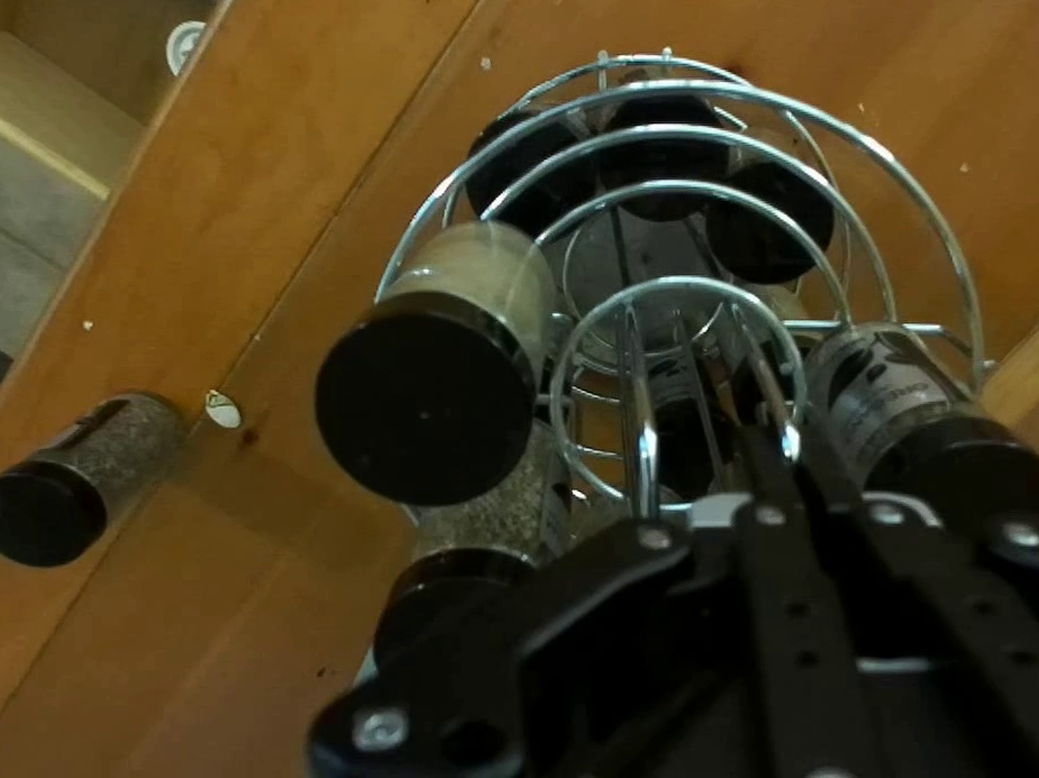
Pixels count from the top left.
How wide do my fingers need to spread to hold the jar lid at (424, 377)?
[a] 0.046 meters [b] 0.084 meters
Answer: a
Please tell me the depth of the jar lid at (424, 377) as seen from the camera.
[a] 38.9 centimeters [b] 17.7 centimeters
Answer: b
